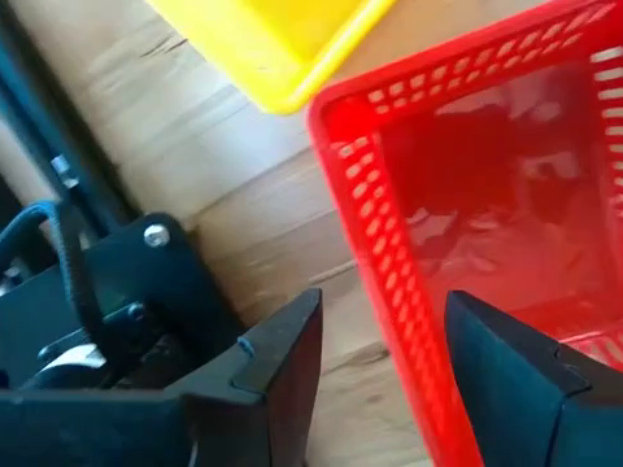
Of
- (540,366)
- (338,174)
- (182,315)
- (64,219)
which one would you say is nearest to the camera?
(540,366)

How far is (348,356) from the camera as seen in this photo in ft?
0.696

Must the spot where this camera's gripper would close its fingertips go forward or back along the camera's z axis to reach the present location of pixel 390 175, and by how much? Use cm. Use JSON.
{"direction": "forward", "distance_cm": 7.1}

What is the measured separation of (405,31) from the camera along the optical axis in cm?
16.4

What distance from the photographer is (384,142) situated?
0.578 ft

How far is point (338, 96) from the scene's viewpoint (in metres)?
0.124

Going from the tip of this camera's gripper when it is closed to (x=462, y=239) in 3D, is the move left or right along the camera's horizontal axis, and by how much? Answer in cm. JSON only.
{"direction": "right", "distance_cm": 4.6}

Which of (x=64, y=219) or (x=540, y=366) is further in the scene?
(x=64, y=219)

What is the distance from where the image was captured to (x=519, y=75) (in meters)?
0.155

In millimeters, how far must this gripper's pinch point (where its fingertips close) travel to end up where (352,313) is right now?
99

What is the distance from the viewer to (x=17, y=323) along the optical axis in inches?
8.19

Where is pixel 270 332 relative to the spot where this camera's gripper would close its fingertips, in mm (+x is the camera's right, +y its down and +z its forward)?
(-29, -2, -29)

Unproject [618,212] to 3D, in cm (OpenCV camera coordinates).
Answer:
(12.9, -0.9, 16.4)

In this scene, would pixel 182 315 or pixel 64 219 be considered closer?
pixel 64 219

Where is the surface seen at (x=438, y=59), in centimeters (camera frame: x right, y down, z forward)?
(3.6, -5.0, 11.8)

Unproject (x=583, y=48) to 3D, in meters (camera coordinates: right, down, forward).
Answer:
(0.099, -0.068, 0.144)

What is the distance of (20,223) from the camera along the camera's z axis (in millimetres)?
185

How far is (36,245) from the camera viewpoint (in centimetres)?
20.8

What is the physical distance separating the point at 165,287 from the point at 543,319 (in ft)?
0.565

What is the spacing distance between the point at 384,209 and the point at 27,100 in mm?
156

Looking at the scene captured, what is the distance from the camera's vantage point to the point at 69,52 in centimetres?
19.3

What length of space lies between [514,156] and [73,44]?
0.639 ft

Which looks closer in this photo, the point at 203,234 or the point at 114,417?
the point at 114,417

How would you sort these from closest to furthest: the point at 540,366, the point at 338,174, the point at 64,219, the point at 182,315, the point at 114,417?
the point at 114,417
the point at 540,366
the point at 338,174
the point at 64,219
the point at 182,315

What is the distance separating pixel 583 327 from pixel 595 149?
0.080 metres

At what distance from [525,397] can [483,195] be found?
0.408 ft
